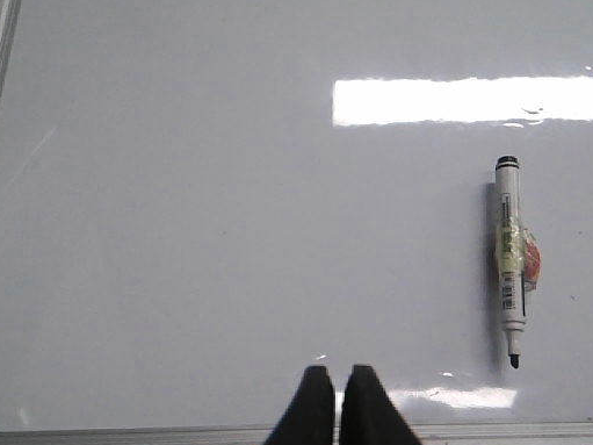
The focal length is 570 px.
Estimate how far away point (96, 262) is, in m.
0.357
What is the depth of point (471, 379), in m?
0.350
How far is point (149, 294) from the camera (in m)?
0.352
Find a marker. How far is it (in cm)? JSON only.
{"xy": [510, 232], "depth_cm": 35.8}
